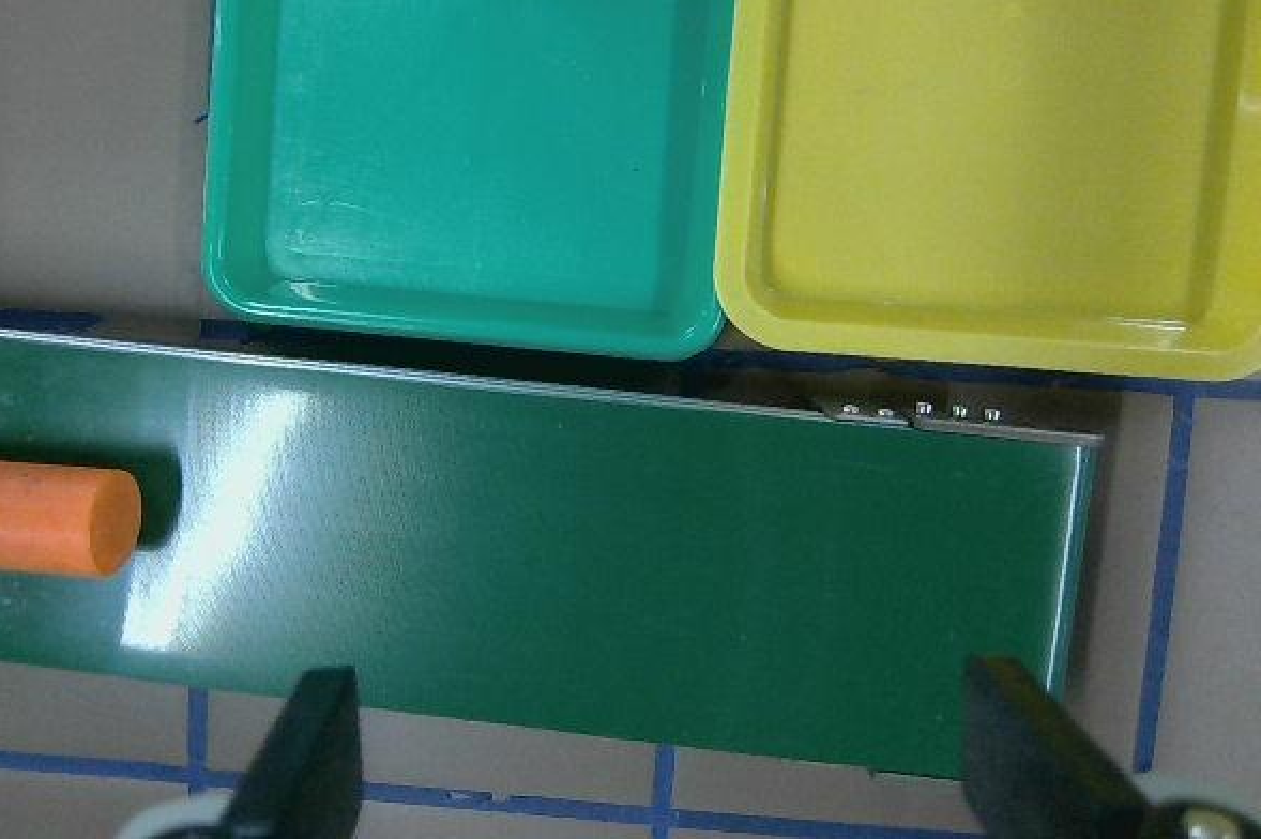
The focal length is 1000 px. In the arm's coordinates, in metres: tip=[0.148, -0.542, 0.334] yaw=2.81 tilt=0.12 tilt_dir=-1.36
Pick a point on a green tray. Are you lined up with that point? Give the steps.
Green tray: at (474, 26)
Where the gripper would land: (649, 452)
Gap right in the image ≈ -0.079 m
Gap up in the image ≈ 0.200 m
Image right, in the arm's axes = (cos(yaw), sin(yaw)) = (cos(2.81), sin(2.81)) = (-0.946, 0.326)
Image up, in the arm's axes = (-sin(yaw), cos(yaw)) = (-0.326, -0.946)
Move = gap right × image right + gap up × image up = -0.079 × (-0.946, 0.326) + 0.200 × (-0.326, -0.946) = (0.010, -0.215) m
Goal = tip + move = (0.148, -0.542) + (0.010, -0.215) = (0.158, -0.757) m
Length of the move = √(0.010² + (-0.215)²) = 0.215 m
Lined up (within 0.02 m)? 0.215 ≥ 0.02, so no
